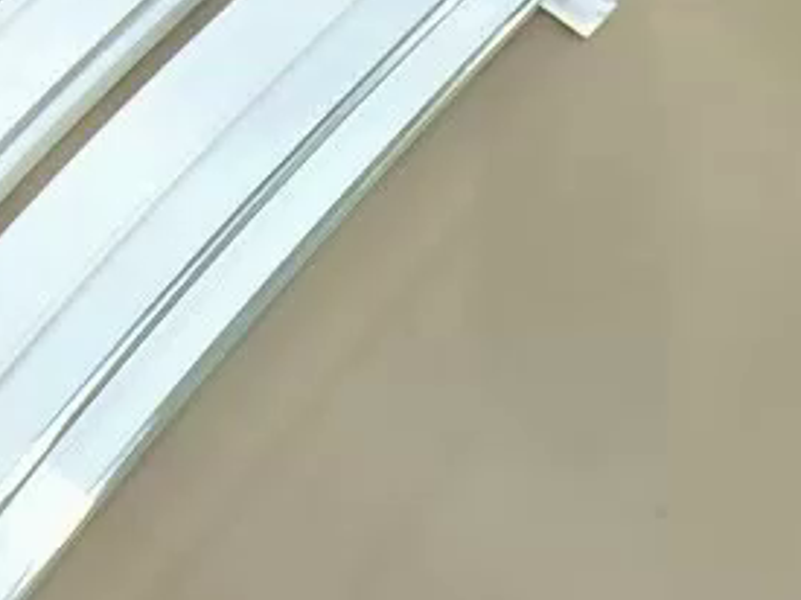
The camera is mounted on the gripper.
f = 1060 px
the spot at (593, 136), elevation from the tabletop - 0 cm
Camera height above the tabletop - 25 cm
